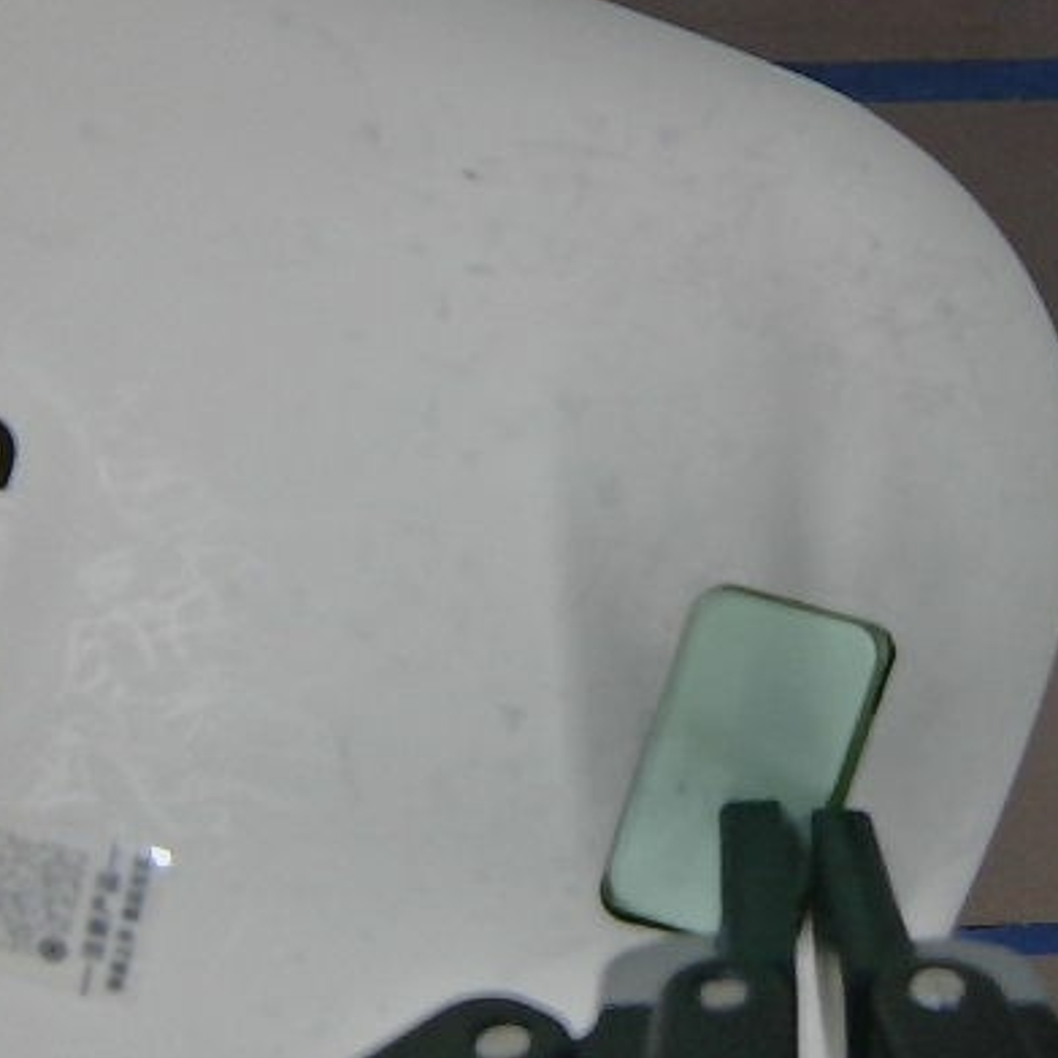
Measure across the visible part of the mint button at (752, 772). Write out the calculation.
Actual span ≈ 2.4 cm
Opposite edges: (649, 738), (838, 802)
Span in the image = √((838 − 649)² + (802 − 738)²) = 200 px
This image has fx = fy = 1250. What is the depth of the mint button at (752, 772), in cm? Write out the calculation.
Distance from the camera = focal length × actual span / span in the image = 1250 × 2.4 / 200 = 15.0 cm
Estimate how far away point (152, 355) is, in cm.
13.4
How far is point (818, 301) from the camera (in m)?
0.138
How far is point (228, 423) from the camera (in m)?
0.135
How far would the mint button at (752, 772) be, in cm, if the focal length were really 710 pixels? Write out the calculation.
Distance from the camera = focal length × actual span / span in the image = 710 × 2.4 / 200 = 8.5 cm
